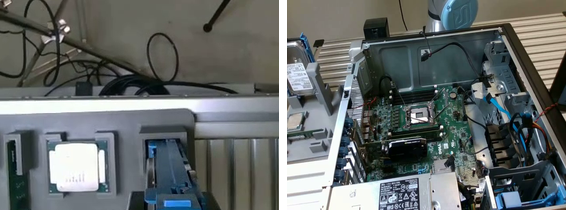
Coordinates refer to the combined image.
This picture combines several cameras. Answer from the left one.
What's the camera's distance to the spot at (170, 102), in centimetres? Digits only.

28.9

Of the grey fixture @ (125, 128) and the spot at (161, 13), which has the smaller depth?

grey fixture @ (125, 128)

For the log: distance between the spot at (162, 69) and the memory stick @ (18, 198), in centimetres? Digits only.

88.5

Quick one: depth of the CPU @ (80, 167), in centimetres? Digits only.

27.9

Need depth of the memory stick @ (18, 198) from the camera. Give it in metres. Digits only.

0.281

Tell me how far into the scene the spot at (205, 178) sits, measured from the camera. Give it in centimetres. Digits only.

29.2

